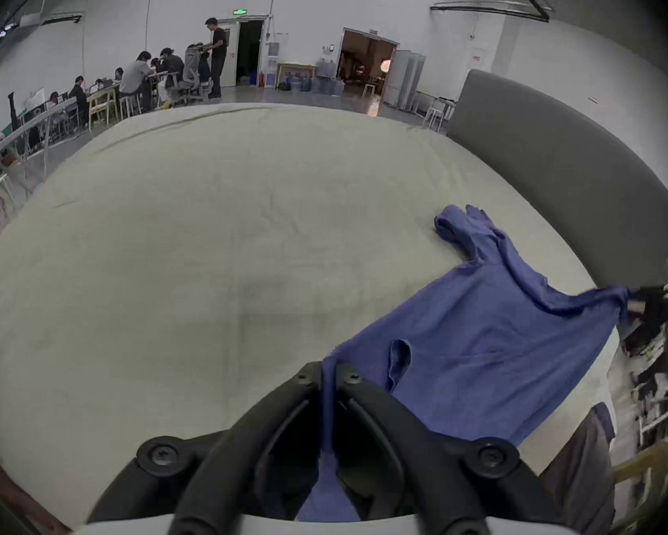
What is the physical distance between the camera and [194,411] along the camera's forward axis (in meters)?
0.15

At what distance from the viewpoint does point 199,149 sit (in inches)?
18.18

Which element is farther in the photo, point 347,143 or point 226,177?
point 347,143

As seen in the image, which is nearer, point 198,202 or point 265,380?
point 265,380

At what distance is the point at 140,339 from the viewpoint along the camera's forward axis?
176mm

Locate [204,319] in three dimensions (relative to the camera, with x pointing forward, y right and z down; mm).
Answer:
(213, -137, 56)

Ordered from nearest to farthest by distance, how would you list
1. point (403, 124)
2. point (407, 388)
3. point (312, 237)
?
point (407, 388), point (312, 237), point (403, 124)

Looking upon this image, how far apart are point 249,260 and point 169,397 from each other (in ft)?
0.61

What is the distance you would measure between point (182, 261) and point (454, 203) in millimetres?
576

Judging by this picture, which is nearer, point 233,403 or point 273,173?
point 233,403

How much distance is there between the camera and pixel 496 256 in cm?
36.8

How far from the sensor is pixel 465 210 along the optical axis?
1.625 ft

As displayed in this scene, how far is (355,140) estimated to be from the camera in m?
0.67

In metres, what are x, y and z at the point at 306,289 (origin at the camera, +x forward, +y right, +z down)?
(0.266, -0.032, 0.026)

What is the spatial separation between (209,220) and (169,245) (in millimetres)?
72

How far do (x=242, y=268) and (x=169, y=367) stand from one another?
0.14m

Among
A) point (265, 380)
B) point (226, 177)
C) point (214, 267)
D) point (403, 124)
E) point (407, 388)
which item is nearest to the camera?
point (407, 388)

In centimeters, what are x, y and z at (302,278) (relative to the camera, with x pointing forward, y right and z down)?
(27.4, -3.9, 1.4)

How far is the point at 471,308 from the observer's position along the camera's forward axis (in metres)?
0.21

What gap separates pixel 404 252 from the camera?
13.49 inches

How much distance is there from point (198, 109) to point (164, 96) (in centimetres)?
373.2

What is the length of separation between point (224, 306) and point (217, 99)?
4921 mm

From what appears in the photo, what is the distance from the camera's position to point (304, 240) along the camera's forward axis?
1.040 ft
